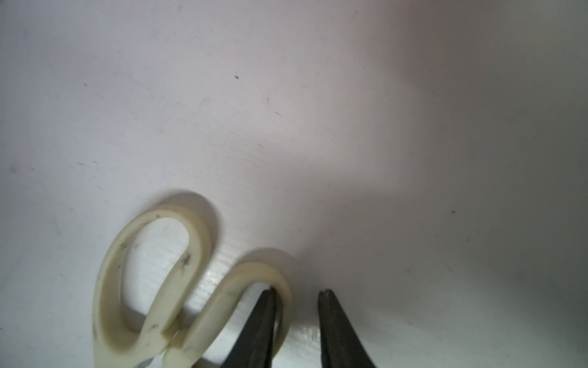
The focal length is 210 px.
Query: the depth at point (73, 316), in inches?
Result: About 3.6 in from the camera.
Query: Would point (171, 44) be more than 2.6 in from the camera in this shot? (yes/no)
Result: yes
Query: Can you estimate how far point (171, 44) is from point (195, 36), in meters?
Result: roughly 0.010 m
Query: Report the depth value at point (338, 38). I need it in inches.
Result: Roughly 3.3 in from the viewpoint.
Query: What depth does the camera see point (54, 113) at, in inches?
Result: Around 3.3 in.
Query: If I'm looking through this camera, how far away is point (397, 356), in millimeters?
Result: About 94 mm.
